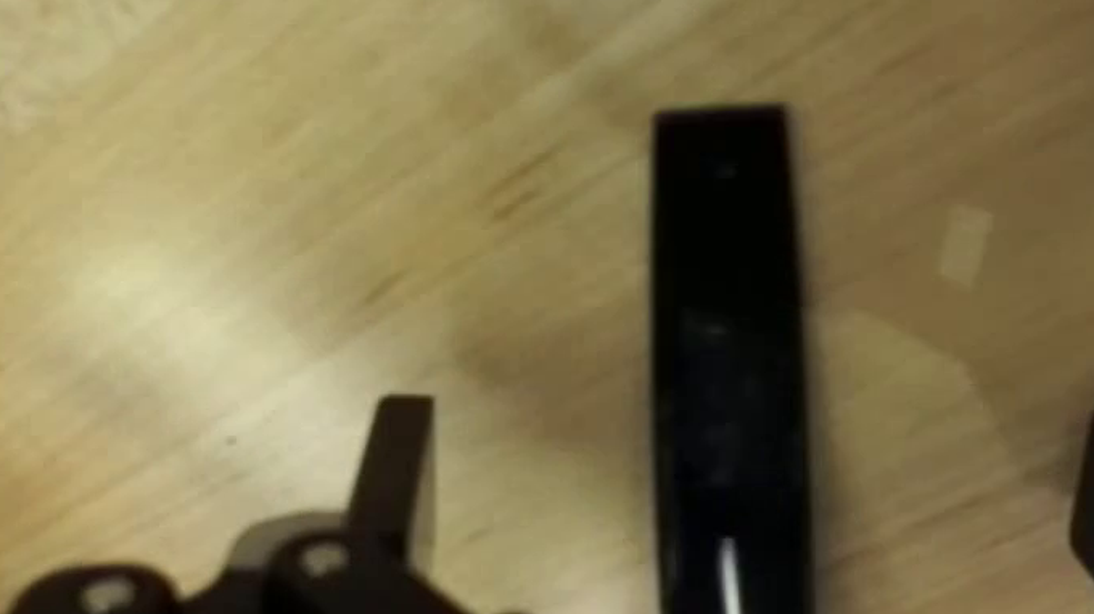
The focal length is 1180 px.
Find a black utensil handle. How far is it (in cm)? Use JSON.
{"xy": [727, 282], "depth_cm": 15.6}
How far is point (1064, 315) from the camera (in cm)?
15.4
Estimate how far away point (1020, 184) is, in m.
0.15
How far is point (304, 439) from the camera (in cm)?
18.0
